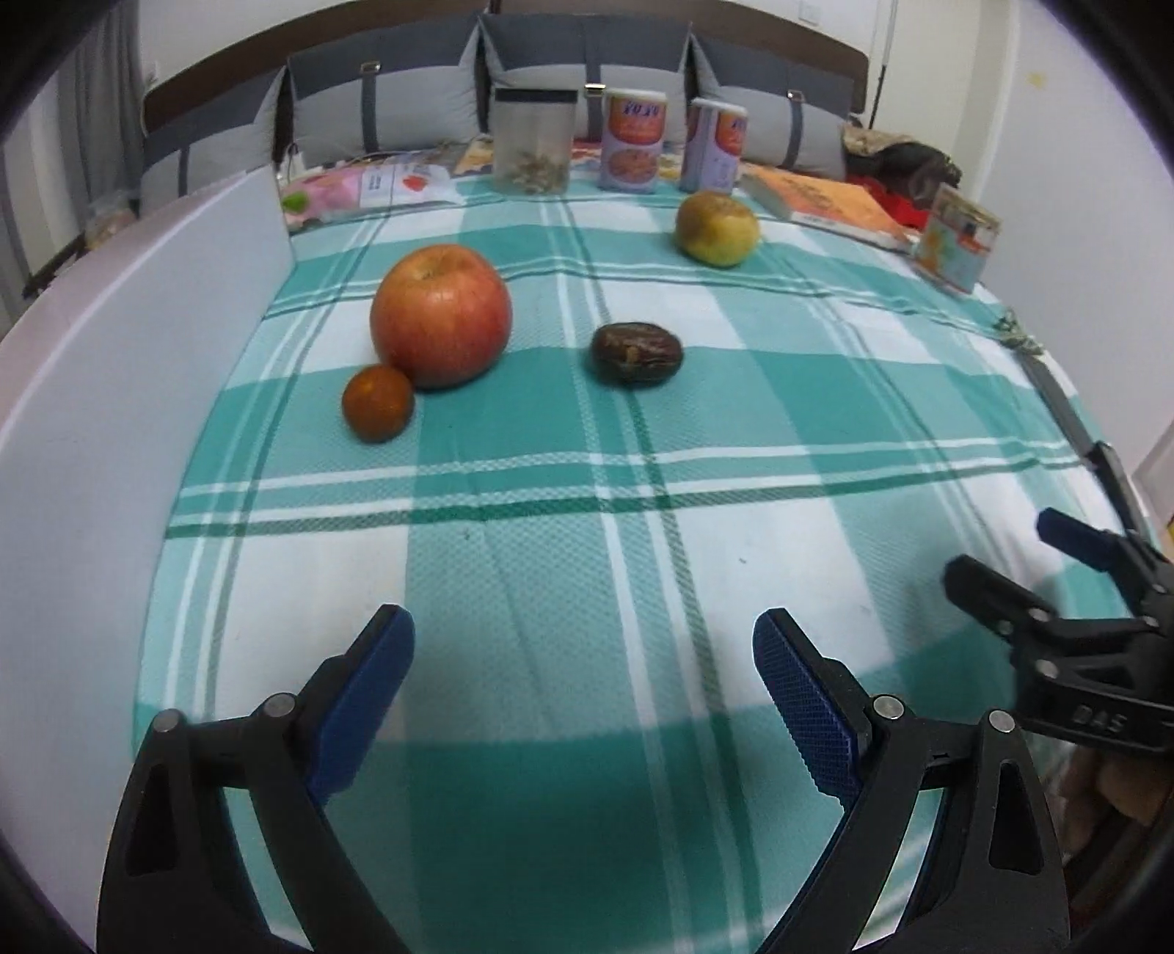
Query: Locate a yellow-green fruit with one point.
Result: (717, 228)
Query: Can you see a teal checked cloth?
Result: yes
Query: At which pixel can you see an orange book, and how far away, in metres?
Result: (830, 202), 0.42 m
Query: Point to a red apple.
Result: (441, 323)
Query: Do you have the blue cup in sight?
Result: no
